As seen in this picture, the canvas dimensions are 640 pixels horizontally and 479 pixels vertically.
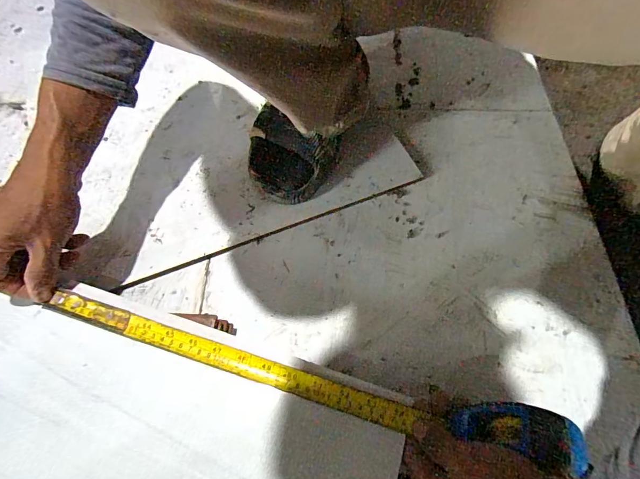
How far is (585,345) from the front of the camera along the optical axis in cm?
43.0

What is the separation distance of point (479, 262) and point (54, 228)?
1.526 feet

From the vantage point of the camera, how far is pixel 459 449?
29.8cm

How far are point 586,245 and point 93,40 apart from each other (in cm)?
60.8

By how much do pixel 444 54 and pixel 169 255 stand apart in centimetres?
56.4

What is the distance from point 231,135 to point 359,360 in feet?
1.20

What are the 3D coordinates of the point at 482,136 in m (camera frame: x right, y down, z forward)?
(0.247, -0.156, 0.583)

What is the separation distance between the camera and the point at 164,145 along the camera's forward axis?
56.2 centimetres

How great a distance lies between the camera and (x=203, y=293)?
0.46 m

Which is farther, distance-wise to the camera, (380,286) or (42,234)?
(380,286)

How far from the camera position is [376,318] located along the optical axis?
441 mm

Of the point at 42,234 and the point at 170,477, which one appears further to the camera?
the point at 42,234

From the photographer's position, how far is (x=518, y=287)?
464 millimetres

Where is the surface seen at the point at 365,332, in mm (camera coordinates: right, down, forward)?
(52, 106, 434)

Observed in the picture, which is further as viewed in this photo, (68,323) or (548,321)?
(548,321)

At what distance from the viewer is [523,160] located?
0.56 meters

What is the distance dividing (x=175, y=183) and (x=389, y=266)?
312mm

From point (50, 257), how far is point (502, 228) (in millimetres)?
517

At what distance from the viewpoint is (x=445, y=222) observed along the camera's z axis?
1.653ft

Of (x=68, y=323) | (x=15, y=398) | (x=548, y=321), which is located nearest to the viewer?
(x=15, y=398)

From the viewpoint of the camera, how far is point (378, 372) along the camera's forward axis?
0.41 m

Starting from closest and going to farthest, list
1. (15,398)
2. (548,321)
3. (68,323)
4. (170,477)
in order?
(170,477)
(15,398)
(68,323)
(548,321)

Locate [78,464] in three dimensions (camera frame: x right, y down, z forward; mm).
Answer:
(-206, 193, 324)
